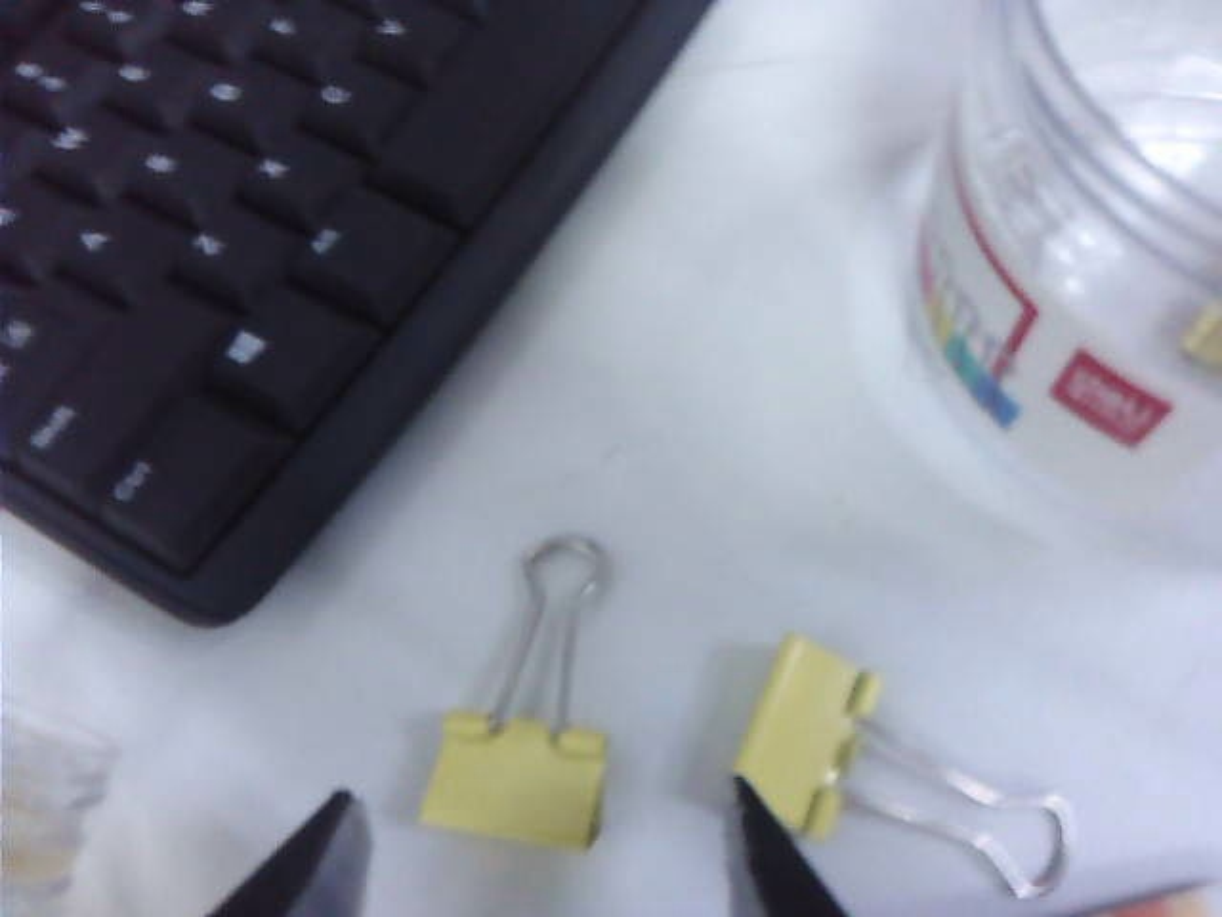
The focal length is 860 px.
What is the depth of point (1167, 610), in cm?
13.7
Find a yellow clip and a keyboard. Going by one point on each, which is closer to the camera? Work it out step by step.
Yellow clip: at (510, 778), depth ≈ 12.9 cm
Keyboard: at (273, 205), depth ≈ 16.1 cm
Comparison: 12.9 < 16.1
Closer: yellow clip
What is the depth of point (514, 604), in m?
0.15
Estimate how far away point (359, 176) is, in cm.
16.3
